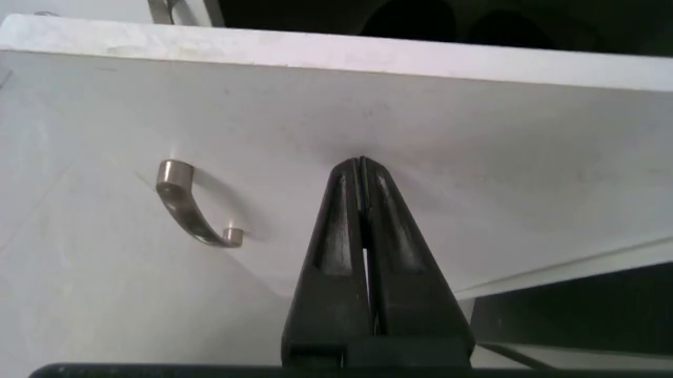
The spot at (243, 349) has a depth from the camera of 31.9 inches.
